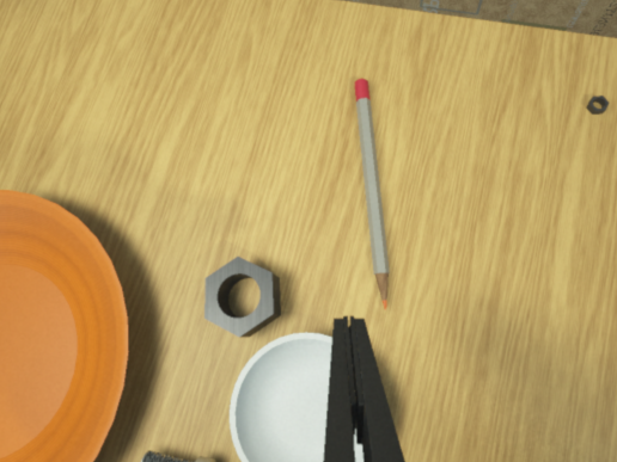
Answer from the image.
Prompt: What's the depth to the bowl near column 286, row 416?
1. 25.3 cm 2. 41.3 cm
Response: 1.

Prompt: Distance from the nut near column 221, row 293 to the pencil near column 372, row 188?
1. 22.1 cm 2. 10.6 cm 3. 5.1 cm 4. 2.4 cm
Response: 2.

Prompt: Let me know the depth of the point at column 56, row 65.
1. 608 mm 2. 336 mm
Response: 2.

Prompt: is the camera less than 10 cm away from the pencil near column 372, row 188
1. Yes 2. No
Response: 2.

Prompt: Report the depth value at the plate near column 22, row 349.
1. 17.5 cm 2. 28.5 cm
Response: 2.

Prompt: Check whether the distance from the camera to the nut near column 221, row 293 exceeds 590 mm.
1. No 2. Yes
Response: 1.

